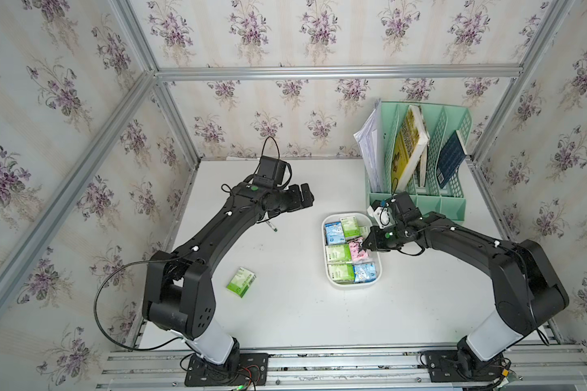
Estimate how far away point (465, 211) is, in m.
0.99
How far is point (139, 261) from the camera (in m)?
0.42
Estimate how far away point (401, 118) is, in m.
1.07
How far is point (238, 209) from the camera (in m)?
0.57
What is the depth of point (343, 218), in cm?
97.0
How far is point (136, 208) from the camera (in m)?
0.91
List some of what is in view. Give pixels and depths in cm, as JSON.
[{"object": "thin book in organizer", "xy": [424, 160], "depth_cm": 102.8}, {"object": "white paper stack", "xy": [369, 136], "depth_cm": 89.3}, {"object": "yellow book", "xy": [415, 136], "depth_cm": 93.0}, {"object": "dark blue notebook", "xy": [454, 153], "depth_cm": 105.4}, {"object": "aluminium frame profiles", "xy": [129, 109], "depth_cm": 81.0}]
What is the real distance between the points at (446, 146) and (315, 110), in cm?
51.0
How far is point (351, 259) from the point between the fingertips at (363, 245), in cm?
5.5
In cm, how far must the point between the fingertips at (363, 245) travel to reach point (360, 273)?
8.3
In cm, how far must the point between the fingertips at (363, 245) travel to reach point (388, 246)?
11.4
